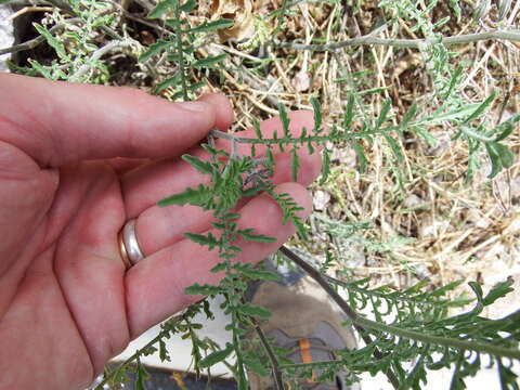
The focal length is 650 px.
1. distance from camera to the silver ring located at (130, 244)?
26.7 centimetres.
